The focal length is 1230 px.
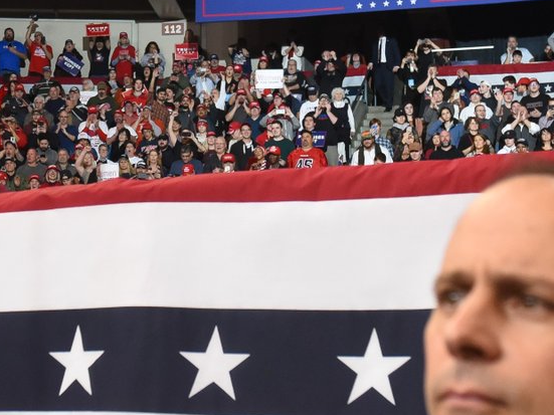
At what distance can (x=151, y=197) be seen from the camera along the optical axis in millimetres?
2219

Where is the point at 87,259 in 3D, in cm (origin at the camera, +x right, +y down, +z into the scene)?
(-35, 10, 226)

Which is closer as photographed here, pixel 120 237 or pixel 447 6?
pixel 120 237

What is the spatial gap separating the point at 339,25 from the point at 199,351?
19.2 meters

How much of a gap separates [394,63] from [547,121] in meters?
4.84

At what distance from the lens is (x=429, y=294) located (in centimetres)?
198

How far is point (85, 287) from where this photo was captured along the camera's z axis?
224 cm

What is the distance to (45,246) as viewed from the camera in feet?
7.56

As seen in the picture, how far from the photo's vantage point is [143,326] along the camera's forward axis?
2169 mm

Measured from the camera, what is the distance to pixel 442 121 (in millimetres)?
12677

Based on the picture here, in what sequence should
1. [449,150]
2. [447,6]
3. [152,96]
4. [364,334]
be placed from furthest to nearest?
[447,6] → [152,96] → [449,150] → [364,334]

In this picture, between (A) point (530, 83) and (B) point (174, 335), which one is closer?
(B) point (174, 335)

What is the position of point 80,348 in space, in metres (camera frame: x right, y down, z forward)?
(-0.36, 0.26, 2.23)

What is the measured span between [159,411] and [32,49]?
1725 cm

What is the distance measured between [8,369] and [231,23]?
63.4ft

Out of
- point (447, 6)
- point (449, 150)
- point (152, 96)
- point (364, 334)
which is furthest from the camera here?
point (447, 6)

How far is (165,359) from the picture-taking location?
2.14 metres

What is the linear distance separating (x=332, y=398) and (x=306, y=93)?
527 inches

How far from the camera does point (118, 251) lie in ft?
7.31

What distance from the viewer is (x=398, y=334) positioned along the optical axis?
198 cm

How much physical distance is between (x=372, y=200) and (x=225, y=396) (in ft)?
1.35

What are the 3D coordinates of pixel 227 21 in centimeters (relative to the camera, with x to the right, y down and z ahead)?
(-81, -306, 2012)

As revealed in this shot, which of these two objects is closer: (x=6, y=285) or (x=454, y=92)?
(x=6, y=285)
